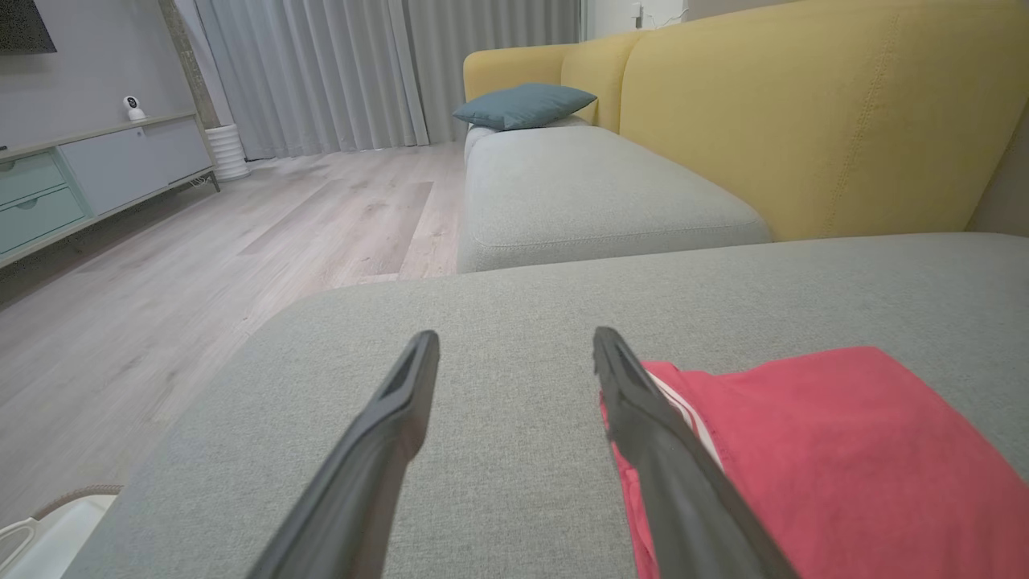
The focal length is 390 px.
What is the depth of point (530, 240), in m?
0.664
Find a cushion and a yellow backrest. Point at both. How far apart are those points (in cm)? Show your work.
Cushion: at (523, 107), depth ~ 159.4 cm
Yellow backrest: at (838, 105), depth ~ 57.4 cm
Gap in the image plane ~ 68.1 cm
Depth gap = 159.4 - 57.4 = 102.0 cm
Distance = sqrt(gap in the image plane**2 + depth gap**2) = sqrt(68.1**2 + 102.0**2) = 122.6 cm
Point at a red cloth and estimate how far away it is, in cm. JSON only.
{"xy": [884, 493], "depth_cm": 18.8}
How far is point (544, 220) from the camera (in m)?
0.692
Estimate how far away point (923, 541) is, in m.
0.171
